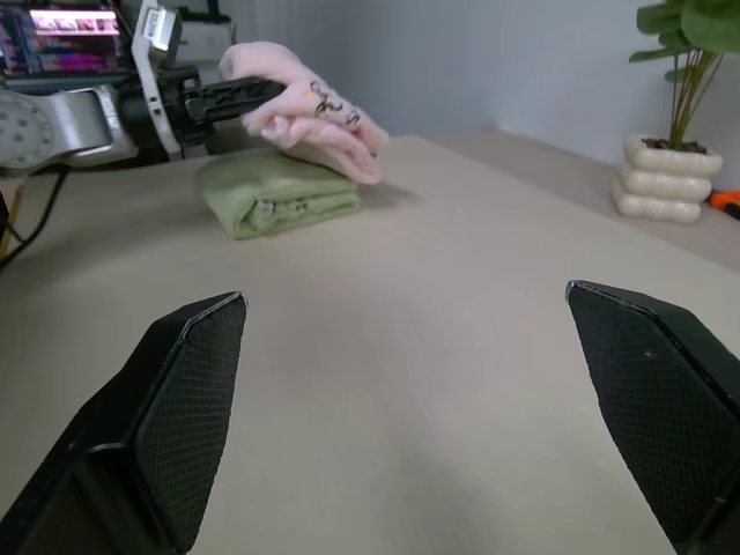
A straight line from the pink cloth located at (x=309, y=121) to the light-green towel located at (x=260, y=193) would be 8.5 centimeters long.
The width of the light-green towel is 14.0 centimeters.
